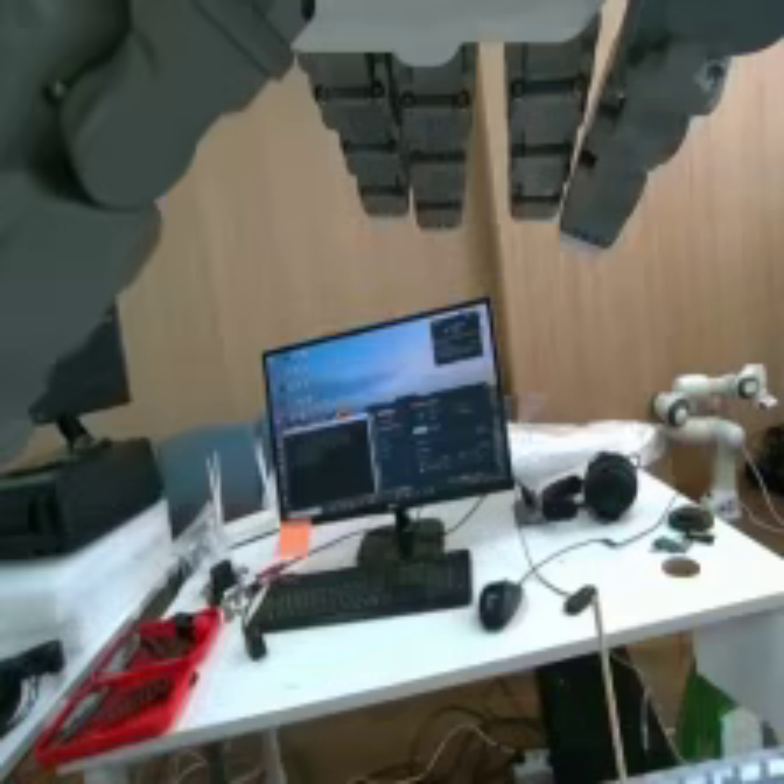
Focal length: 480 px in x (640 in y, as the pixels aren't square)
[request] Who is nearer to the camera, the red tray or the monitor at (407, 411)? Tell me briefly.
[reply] Pretty sure it's the red tray.
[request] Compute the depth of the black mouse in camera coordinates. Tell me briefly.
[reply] The black mouse sits about 79.6 cm away.
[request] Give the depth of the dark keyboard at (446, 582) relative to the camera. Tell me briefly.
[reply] Maybe 91.8 cm.
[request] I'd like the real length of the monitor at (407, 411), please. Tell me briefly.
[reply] Roughly 53.2 cm.
